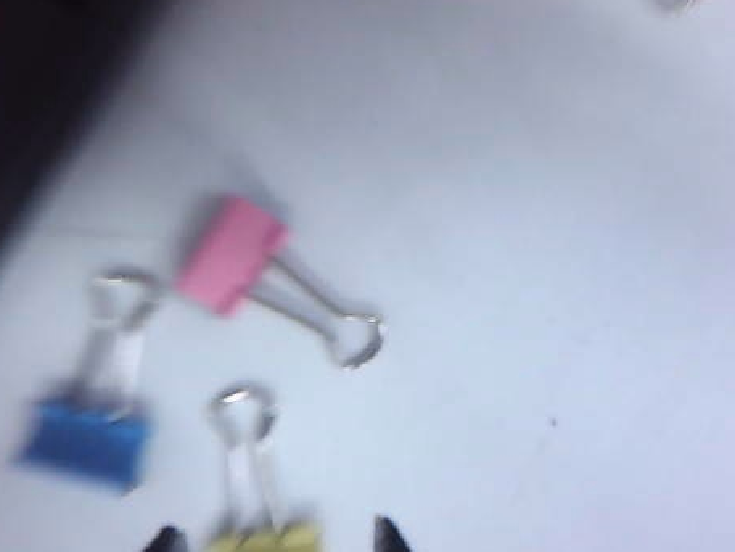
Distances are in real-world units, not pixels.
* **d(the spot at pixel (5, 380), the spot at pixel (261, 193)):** 7.3 centimetres.
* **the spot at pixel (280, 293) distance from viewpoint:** 17.1 centimetres.
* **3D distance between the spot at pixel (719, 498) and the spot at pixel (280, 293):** 11.4 centimetres.
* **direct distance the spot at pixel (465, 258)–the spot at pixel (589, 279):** 3.0 centimetres.
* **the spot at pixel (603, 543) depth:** 17.6 centimetres.
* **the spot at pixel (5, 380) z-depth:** 17.0 centimetres.
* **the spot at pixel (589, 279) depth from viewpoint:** 17.4 centimetres.
